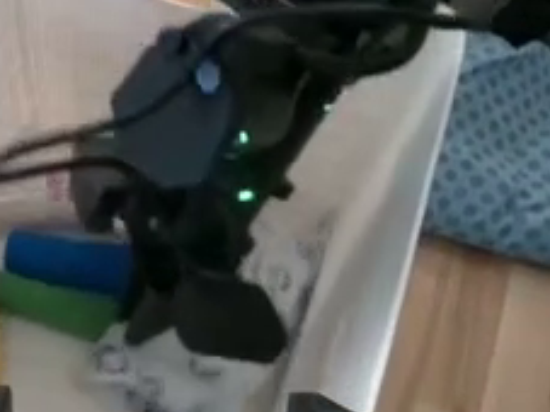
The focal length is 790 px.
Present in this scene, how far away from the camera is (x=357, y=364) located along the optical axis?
15.18 inches

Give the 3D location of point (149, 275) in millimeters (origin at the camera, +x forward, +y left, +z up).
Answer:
(464, 75, -41)

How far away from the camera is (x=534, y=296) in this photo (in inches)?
26.13

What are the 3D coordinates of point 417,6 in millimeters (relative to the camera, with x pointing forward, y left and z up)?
(384, -60, 88)

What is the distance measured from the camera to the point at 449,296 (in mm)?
648

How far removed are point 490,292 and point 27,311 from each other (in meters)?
0.36

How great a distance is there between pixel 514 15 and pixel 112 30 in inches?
14.08

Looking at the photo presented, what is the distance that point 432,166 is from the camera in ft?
1.39

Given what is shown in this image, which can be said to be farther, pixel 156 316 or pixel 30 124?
pixel 30 124

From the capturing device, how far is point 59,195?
0.57 meters

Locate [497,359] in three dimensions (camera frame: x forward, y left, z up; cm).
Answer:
(62.6, -16.1, -11.6)

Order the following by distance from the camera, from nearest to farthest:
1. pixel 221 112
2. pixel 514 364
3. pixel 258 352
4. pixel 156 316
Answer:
pixel 221 112 < pixel 258 352 < pixel 156 316 < pixel 514 364

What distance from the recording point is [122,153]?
0.37 metres

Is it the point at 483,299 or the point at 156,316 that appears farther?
the point at 483,299

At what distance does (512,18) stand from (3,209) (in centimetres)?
45.5

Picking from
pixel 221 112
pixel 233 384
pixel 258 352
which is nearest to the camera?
pixel 221 112

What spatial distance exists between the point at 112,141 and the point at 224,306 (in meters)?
0.10

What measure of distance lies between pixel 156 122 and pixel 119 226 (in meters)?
0.08

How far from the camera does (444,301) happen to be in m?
0.65

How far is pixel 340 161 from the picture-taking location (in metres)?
0.58

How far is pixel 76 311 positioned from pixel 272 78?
0.26 m

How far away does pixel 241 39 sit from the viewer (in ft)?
1.16

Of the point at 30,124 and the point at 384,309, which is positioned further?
the point at 30,124
